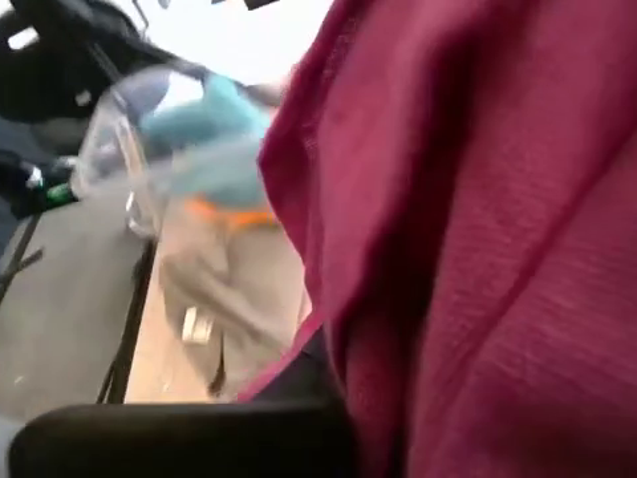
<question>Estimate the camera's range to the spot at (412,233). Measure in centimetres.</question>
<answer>6.8</answer>
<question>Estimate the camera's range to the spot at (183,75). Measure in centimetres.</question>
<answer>48.4</answer>
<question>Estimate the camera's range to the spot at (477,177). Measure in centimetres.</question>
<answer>6.1</answer>
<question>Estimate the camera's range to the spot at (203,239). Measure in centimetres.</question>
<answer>53.1</answer>
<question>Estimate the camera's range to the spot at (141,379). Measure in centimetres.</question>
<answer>44.8</answer>
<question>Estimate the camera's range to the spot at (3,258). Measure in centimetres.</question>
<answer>224.5</answer>
